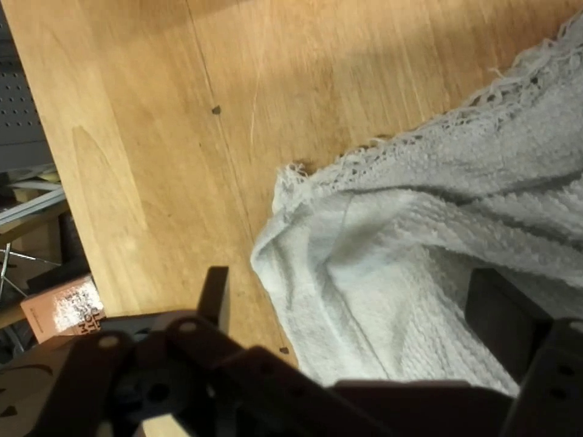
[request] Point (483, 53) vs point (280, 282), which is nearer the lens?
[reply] point (483, 53)
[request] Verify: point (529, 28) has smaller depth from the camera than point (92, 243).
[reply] yes
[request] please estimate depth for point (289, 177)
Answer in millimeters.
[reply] 248 millimetres
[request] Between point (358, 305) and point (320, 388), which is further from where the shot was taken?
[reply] point (358, 305)
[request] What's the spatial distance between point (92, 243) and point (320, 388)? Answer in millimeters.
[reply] 285 millimetres
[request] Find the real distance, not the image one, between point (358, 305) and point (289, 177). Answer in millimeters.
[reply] 82 millimetres
